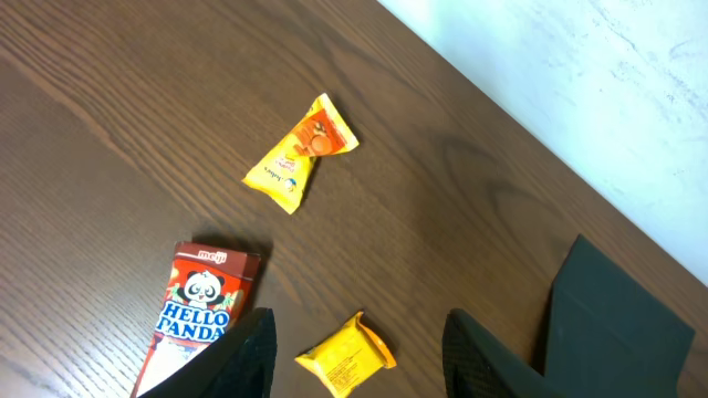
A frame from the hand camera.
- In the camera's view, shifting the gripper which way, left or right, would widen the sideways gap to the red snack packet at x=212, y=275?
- right
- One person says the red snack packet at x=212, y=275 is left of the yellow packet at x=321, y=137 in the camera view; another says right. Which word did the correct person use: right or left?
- left
